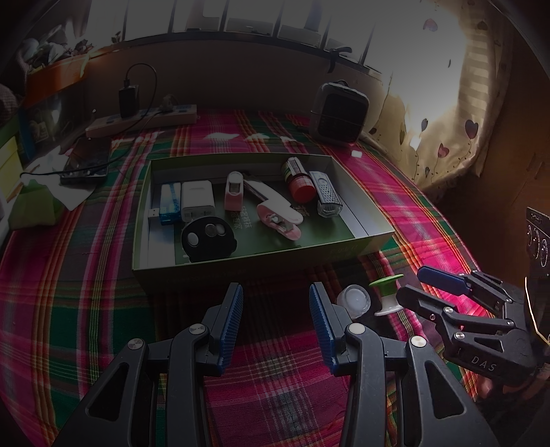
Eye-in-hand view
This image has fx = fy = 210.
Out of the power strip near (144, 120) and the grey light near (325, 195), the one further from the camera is the power strip.
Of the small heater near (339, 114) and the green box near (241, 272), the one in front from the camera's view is the green box.
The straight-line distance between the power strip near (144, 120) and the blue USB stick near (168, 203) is twenty-eight centimetres.
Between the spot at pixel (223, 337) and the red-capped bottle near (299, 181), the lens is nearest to the spot at pixel (223, 337).
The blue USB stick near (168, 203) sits nineteen centimetres from the camera.
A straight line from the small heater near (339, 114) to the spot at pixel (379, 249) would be thirty centimetres long.
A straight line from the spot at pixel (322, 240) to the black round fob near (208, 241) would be eleven centimetres long.
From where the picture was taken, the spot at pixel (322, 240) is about twenty-two centimetres away.
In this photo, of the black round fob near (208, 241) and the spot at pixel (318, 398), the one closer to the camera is the spot at pixel (318, 398).
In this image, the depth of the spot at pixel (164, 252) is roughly sixteen centimetres.
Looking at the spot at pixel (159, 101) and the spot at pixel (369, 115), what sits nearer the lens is the spot at pixel (159, 101).
